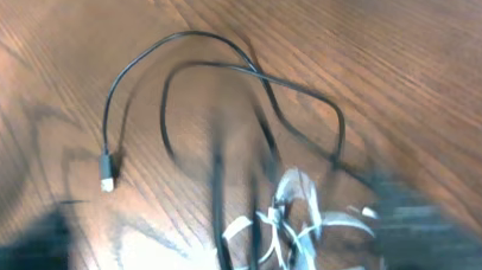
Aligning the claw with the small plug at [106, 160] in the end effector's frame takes 12.1 cm left and 18.8 cm down.
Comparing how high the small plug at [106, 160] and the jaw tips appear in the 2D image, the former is higher.
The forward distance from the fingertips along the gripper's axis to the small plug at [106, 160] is 29.7 cm.
